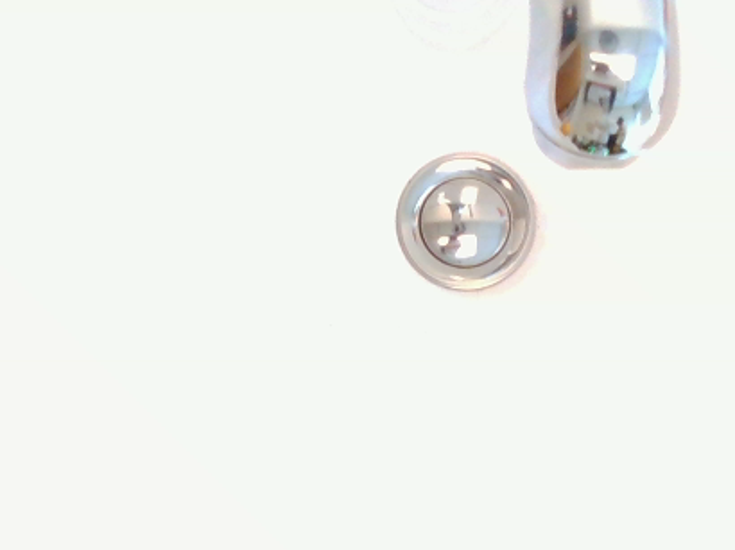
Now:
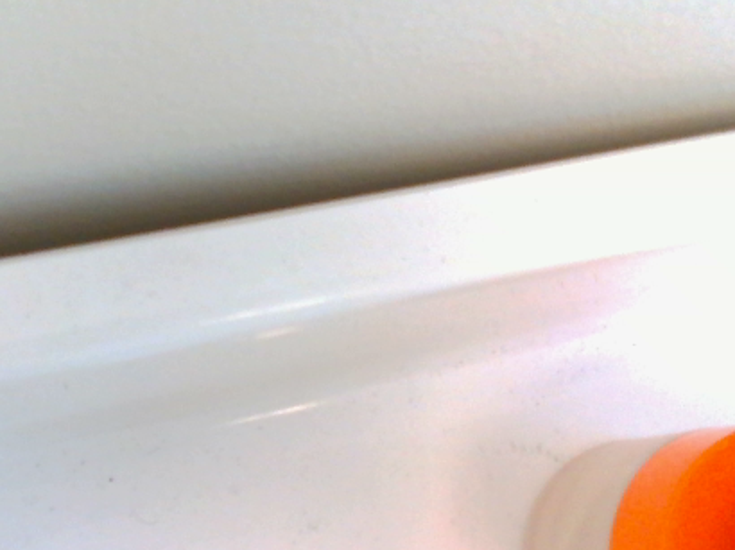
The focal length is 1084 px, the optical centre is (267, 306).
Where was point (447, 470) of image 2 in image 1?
out of view
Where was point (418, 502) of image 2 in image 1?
out of view
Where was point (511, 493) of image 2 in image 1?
out of view
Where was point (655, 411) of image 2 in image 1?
out of view
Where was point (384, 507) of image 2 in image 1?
out of view
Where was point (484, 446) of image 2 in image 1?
out of view
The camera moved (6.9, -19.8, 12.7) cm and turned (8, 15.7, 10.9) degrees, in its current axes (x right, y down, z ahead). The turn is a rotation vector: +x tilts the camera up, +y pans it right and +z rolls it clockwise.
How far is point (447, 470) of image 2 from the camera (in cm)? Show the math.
Match in image 1: out of view, so can't triangulate
Depth by eye ≈ 24.4 cm
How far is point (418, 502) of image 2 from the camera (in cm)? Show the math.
Match in image 1: out of view, so can't triangulate
Depth by eye ≈ 24.1 cm
